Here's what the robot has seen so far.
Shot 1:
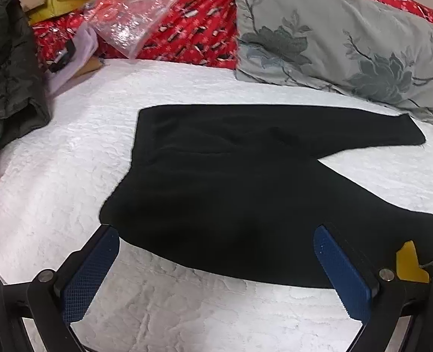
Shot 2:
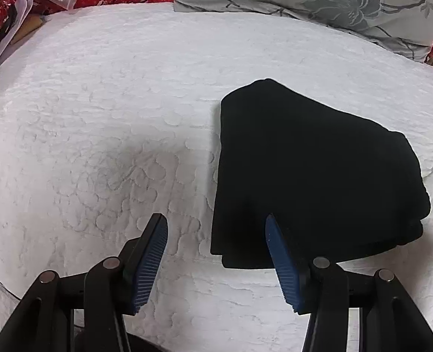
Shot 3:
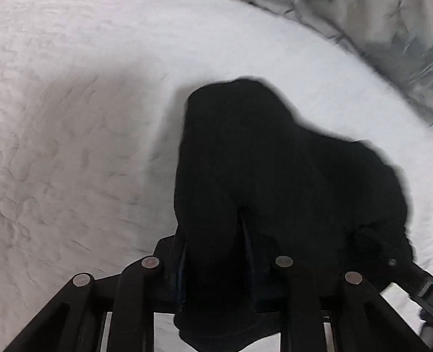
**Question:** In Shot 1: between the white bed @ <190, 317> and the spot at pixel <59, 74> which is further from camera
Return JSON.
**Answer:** {"value": "spot at pixel <59, 74>"}

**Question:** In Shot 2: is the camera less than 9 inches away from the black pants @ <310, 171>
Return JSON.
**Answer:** {"value": true}

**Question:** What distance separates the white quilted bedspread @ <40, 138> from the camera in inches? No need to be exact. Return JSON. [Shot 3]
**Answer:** {"value_in": 4}

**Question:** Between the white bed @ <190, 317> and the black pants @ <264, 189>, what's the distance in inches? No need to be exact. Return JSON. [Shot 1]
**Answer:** {"value_in": 6}

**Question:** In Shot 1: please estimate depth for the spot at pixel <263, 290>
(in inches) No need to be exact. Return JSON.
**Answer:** {"value_in": 8}

